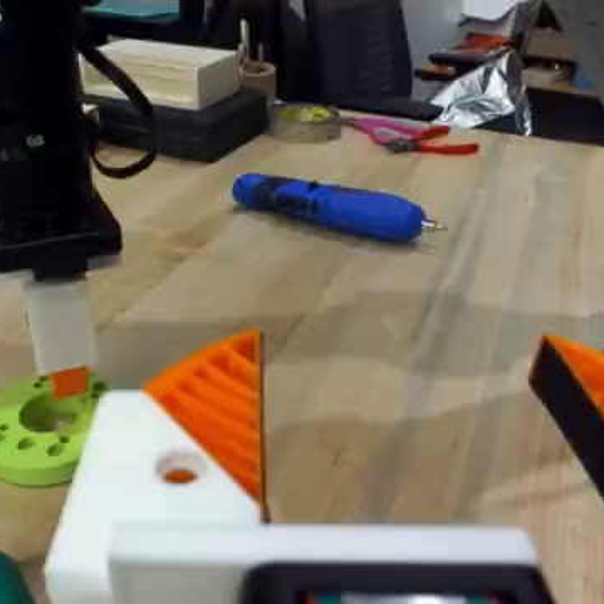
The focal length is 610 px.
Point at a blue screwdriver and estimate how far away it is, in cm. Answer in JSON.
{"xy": [373, 215], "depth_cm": 58.8}
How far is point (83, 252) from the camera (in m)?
0.304
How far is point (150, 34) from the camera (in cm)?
175.1
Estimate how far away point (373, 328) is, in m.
0.488
